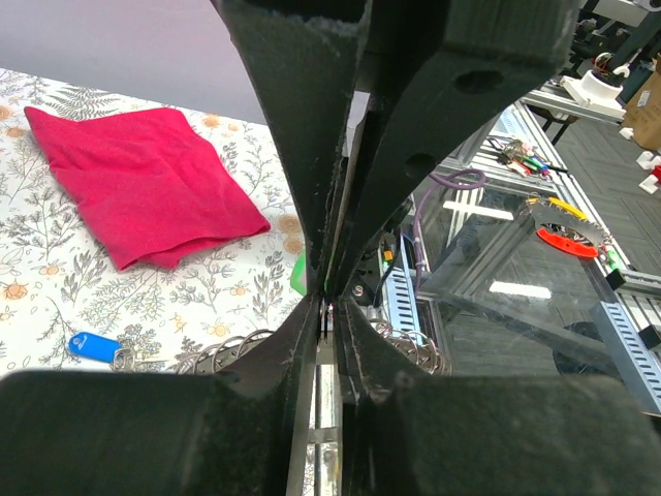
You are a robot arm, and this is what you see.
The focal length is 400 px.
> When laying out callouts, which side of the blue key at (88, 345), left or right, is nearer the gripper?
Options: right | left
right
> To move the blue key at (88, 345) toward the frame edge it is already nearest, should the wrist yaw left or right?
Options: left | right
right
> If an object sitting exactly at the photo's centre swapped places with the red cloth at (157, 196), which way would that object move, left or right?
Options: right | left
left
